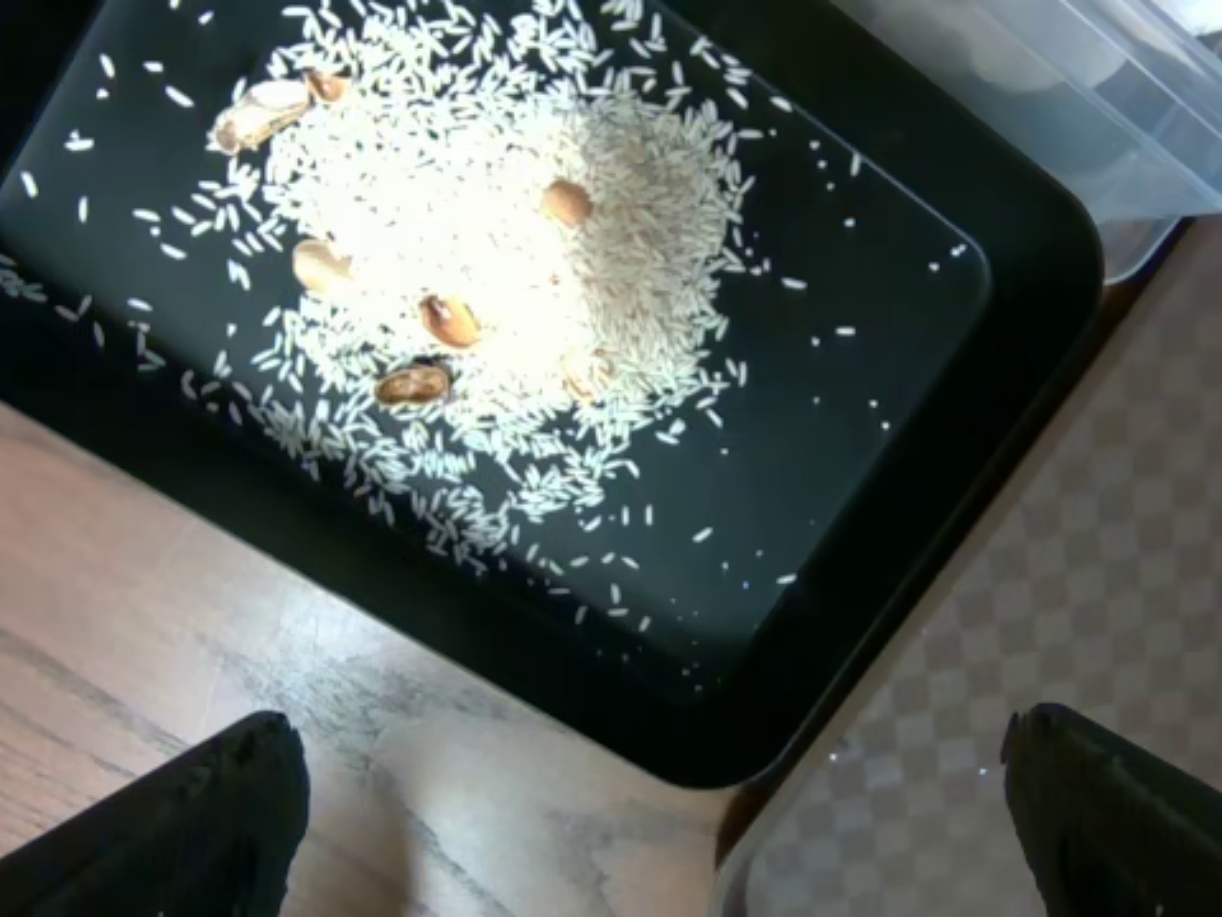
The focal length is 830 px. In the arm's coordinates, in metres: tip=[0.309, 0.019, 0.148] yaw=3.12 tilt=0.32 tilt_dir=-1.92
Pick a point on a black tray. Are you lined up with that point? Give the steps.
Black tray: at (851, 495)
Where the gripper would land: (589, 494)
Error right in the picture ≈ 0.080 m
Error up in the picture ≈ 0.000 m
Picture right, in the arm's axes = (cos(yaw), sin(yaw)) = (cos(3.12), sin(3.12)) = (-1.000, 0.022)
Picture up, in the arm's axes = (-sin(yaw), cos(yaw)) = (-0.022, -1.000)
Move = error right × picture right + error up × picture up = 0.080 × (-1.000, 0.022) + 0.000 × (-0.022, -1.000) = (-0.080, 0.002) m
Target = tip + move = (0.309, 0.019) + (-0.080, 0.002) = (0.229, 0.021) m
Distance to move = √((-0.080)² + 0.002²) = 0.080 m
Lined up (within 0.02 m)? 0.080 ≥ 0.02, so no
